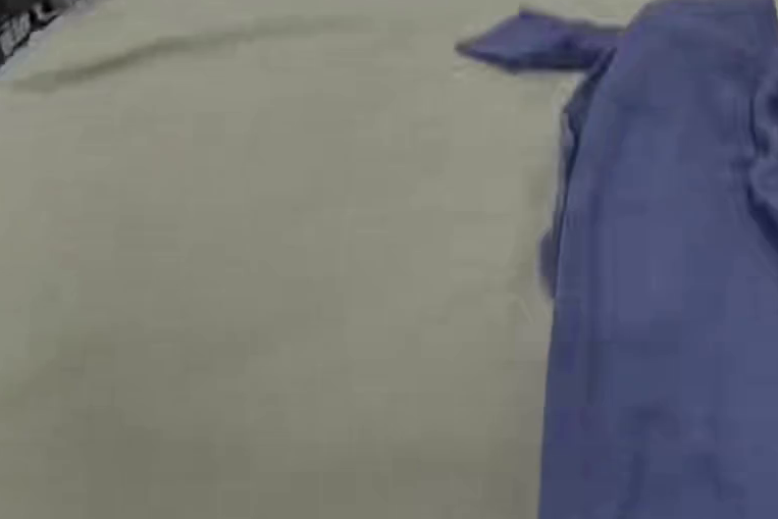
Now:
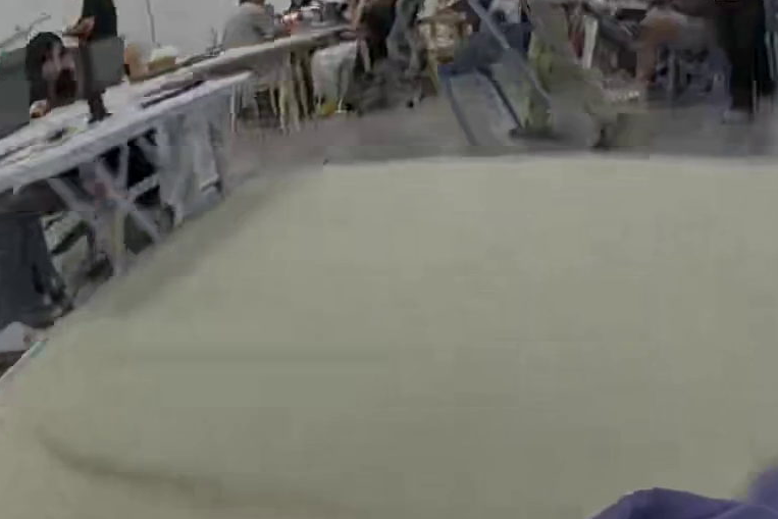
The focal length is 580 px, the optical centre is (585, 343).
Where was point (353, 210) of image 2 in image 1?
out of view
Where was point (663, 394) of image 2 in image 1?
out of view
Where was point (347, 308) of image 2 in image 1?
out of view
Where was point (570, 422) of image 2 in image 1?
out of view
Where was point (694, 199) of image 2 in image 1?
out of view
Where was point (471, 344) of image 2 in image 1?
out of view
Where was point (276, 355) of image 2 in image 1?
out of view
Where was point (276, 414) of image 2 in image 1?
out of view
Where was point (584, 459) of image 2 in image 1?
out of view
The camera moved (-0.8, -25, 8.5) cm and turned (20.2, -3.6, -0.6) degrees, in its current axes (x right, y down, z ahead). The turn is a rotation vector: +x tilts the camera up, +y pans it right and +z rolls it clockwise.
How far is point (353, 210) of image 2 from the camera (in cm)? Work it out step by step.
Match in image 1: out of view, so can't triangulate
Depth ~ 96.5 cm
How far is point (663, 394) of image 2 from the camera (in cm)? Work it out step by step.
Match in image 1: out of view, so can't triangulate
Depth ~ 53.3 cm
